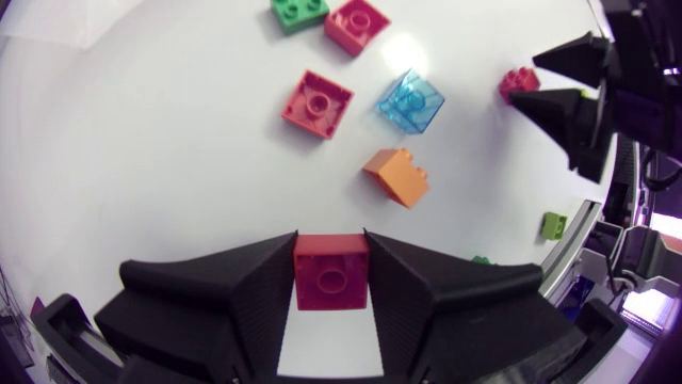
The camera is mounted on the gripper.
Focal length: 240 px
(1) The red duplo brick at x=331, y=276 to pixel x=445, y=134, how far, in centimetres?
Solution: 13.6 centimetres.
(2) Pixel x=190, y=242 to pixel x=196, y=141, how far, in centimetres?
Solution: 7.3 centimetres.
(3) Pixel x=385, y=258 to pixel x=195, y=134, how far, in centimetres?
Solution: 14.1 centimetres.
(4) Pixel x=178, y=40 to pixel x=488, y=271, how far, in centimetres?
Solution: 21.5 centimetres.
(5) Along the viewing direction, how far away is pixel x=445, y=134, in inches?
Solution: 6.7 inches.
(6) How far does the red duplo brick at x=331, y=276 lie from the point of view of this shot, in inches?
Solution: 3.8 inches.
